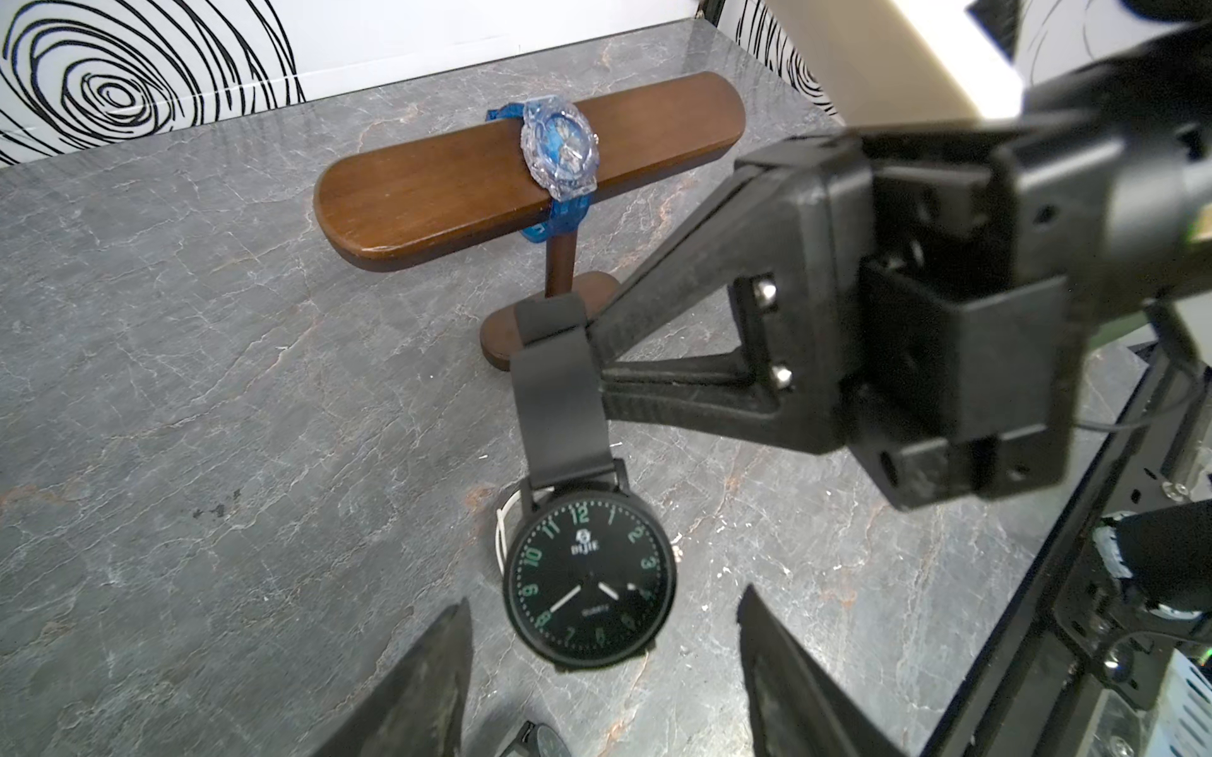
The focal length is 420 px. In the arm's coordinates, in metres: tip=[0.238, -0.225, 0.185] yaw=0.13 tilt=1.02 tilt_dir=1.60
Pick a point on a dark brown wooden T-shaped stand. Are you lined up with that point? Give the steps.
Dark brown wooden T-shaped stand: pixel (414, 200)
Spot straight below the gripper: (603, 622)
Offset right in the picture ≈ -0.081 m
Offset up in the picture ≈ 0.155 m
Picture right, in the arm's axes = (cos(yaw), sin(yaw)) = (cos(0.13), sin(0.13)) = (0.992, 0.130)
Picture up, in the arm's axes = (-sin(yaw), cos(yaw)) = (-0.130, 0.992)
Move = offset right · picture right + offset up · picture up = -0.081 · (0.992, 0.130) + 0.155 · (-0.130, 0.992) = (-0.101, 0.143) m
New position = tip + move = (0.238, -0.225) + (-0.101, 0.143) = (0.137, -0.082) m
Distance to move = √((-0.101)² + 0.143²) = 0.175 m
Lined up (within 0.02 m)? 0.175 ≥ 0.02, so no
